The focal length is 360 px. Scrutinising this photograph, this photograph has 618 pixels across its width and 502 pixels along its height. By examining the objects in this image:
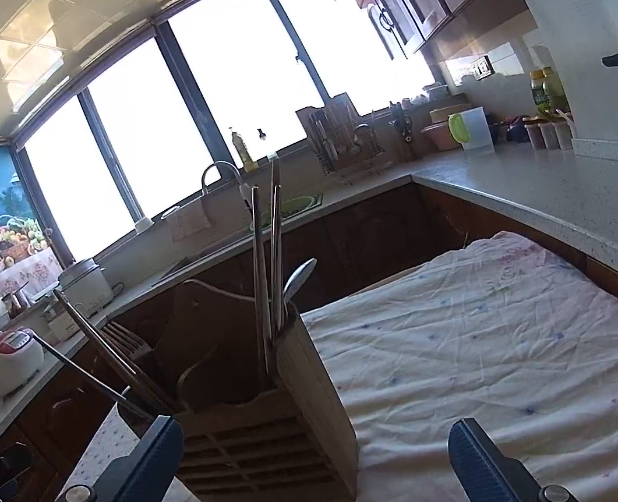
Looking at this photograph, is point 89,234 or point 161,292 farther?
point 89,234

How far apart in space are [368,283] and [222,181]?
0.984 meters

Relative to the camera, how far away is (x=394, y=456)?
9.52 inches

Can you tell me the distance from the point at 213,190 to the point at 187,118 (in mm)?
537

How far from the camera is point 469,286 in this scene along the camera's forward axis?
442 mm

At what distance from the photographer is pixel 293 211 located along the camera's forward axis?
1.507 m

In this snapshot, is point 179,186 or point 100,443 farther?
point 179,186

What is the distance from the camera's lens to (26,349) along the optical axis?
100.1 centimetres

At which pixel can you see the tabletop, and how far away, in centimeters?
(539, 358), 26.6 centimeters

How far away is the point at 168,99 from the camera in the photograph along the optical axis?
6.317 ft

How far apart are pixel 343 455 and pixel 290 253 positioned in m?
1.133

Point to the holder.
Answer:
(271, 445)

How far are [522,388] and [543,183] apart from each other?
18.43 inches

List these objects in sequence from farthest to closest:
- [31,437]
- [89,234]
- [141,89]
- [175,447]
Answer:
[89,234]
[141,89]
[31,437]
[175,447]

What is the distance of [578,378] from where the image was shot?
0.722 feet

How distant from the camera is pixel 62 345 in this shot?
1338 millimetres

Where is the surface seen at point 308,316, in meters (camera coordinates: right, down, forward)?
(-0.001, 0.103, 0.557)

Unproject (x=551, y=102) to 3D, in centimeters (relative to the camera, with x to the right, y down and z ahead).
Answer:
(72.6, -50.2, 85.6)

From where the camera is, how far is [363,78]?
6.049ft
